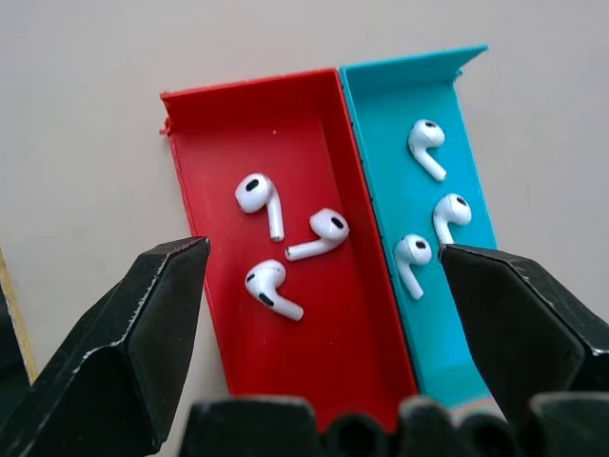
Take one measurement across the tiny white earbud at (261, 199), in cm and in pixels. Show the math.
True size ≈ 2.5 cm
Opposite edges: (242, 181), (282, 220)
Size in pixels = √((282 − 242)² + (220 − 181)²) = 56 px
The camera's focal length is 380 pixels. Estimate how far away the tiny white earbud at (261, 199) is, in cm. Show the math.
Distance from the camera = focal length × true size / size in pixels = 380 × 2.5 / 56 = 17.0 cm
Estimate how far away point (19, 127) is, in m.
0.159
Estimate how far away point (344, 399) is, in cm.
17.1
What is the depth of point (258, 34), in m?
0.183
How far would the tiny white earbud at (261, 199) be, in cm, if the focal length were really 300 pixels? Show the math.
Distance from the camera = focal length × true size / size in pixels = 300 × 2.5 / 56 = 13.4 cm
